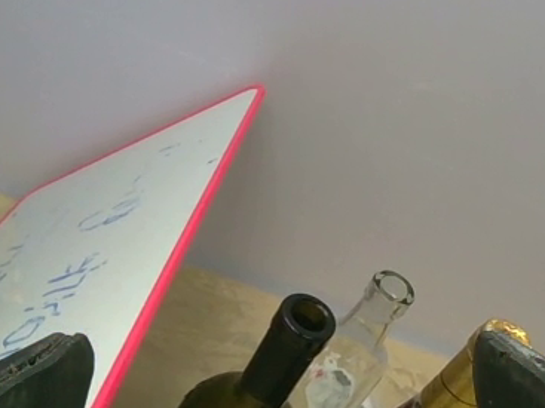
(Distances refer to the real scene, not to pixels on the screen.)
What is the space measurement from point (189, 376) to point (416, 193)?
28.0 cm

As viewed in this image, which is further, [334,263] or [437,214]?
[334,263]

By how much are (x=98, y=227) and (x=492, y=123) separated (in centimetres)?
34.6

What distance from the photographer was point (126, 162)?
1.889 feet

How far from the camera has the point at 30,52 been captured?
0.605 m

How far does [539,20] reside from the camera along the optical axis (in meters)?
0.504

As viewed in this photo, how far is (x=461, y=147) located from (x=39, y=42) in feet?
1.295

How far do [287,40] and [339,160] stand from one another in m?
0.126

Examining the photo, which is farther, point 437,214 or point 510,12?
point 437,214

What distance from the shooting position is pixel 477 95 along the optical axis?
549 millimetres

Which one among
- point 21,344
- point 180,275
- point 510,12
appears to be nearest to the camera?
point 21,344

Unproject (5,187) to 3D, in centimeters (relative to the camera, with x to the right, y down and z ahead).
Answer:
(-28.6, -1.6, 70.5)

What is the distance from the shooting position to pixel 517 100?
545mm

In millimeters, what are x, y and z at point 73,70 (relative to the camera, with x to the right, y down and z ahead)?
(-182, -122, 608)

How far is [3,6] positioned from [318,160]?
31.2 cm

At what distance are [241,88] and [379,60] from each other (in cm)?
12.7

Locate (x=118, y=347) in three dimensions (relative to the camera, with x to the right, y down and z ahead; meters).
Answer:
(-0.070, 0.066, 0.293)

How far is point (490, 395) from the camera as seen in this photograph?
5.07 inches

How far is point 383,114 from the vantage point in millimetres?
577

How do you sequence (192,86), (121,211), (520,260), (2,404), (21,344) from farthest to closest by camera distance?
(520,260) > (192,86) > (121,211) > (21,344) > (2,404)

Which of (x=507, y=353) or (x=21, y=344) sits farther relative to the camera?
(x=21, y=344)

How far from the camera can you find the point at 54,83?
0.620 metres

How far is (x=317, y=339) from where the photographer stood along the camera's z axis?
29.6 centimetres
